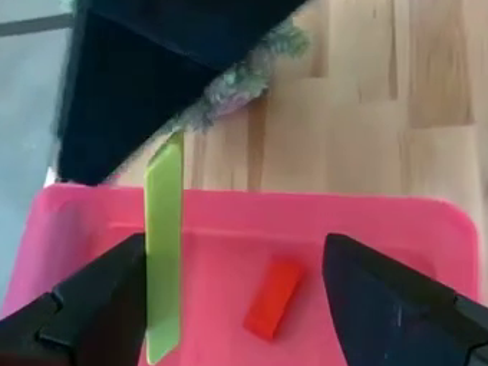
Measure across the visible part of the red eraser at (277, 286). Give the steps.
Real size ≈ 5.1 cm
Edge pixels: (255, 335), (291, 259)
Apparent size = √((291 − 255)² + (335 − 259)²) = 84 px
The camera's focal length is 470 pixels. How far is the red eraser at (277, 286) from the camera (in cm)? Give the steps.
Depth = focal length × real size ÷ apparent size = 470 × 5.1 ÷ 84 = 28.5 cm
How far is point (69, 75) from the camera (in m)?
0.088
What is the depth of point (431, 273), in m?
0.270
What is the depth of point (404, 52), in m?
0.327
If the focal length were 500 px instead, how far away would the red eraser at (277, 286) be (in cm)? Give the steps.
Depth = focal length × real size ÷ apparent size = 500 × 5.1 ÷ 84 = 30.4 cm
